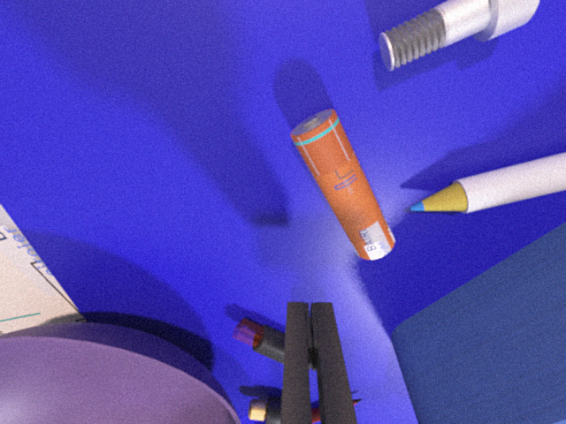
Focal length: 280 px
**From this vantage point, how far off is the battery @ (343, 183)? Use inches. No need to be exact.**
4

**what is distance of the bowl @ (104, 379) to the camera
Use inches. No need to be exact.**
8

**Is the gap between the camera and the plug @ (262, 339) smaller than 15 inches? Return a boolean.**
true

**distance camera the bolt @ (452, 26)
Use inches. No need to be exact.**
3

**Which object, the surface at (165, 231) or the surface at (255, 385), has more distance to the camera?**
surface at (255, 385)

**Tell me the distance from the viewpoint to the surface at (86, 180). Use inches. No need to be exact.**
5

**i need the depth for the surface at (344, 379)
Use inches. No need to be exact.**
4

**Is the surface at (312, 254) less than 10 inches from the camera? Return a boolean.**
true

